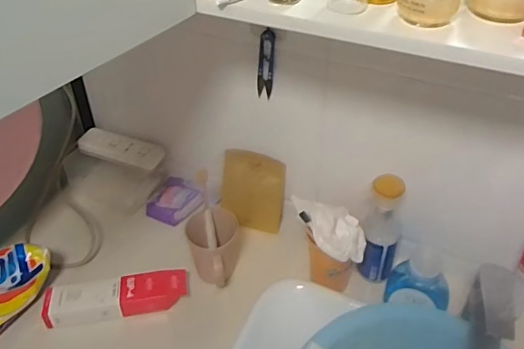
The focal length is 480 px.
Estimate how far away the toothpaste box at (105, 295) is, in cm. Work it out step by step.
Opposite edges: (41, 309), (187, 286)
Real span across the view ≈ 23.4 cm
Span in the image = √((187 - 41)² + (309 - 286)²) = 148 px
Distance from the camera = focal length · real span / span in the image = 480 · 23.4 / 148 = 75.9 cm
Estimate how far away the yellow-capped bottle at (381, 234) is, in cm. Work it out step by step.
Opposite edges: (389, 174), (374, 283)
Real span across the view ≈ 17.0 cm
Span in the image = √((389 - 374)² + (283 - 174)²) = 110 px
Distance from the camera = focal length · real span / span in the image = 480 · 17.0 / 110 = 74.2 cm
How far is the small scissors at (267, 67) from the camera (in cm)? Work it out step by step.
Opposite edges: (268, 27), (263, 95)
Real span across the view ≈ 10.3 cm
Span in the image = √((268 - 263)² + (95 - 27)²) = 68 px
Distance from the camera = focal length · real span / span in the image = 480 · 10.3 / 68 = 72.7 cm
